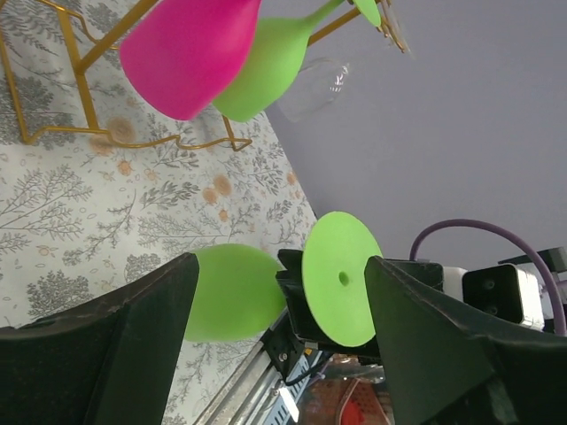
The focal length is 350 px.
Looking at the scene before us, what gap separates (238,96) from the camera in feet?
1.11

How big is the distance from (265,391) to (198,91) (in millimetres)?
445

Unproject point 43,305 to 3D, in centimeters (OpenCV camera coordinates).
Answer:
(-23.4, 8.5, 32.9)

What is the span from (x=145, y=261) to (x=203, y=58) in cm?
27.1

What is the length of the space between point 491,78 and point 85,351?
748 millimetres

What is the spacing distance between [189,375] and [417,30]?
701 mm

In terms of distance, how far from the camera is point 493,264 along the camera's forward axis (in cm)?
75.2

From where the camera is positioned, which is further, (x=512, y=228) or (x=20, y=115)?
(x=512, y=228)

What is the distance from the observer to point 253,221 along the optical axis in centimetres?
62.5

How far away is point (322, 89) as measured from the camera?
45.6 centimetres

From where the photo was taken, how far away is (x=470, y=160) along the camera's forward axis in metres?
0.69

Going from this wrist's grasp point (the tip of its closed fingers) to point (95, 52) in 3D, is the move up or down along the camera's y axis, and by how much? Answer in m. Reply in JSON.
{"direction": "up", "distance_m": 0.192}

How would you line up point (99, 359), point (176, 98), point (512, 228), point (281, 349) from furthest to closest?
point (512, 228) → point (281, 349) → point (176, 98) → point (99, 359)

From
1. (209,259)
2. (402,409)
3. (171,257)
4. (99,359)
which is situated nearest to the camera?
(99,359)

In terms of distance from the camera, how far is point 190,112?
293mm

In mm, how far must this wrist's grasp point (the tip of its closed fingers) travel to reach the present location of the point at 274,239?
509

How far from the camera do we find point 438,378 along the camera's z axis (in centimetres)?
7.4

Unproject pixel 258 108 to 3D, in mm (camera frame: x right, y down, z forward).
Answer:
(-29, -114, 360)

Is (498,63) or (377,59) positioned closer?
(498,63)

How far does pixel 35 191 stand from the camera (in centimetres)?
35.3

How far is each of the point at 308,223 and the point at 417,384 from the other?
0.70 metres

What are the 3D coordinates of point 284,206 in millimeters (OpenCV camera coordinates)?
(-2, -22, 724)

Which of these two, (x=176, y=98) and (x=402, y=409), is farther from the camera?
(x=176, y=98)

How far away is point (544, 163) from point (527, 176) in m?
0.04

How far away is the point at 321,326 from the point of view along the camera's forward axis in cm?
17.2

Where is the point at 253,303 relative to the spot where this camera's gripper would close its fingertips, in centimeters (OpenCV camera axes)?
(-1.9, 4.3, 9.8)

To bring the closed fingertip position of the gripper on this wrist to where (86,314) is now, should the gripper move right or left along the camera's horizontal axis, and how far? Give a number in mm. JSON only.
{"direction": "left", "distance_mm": 43}
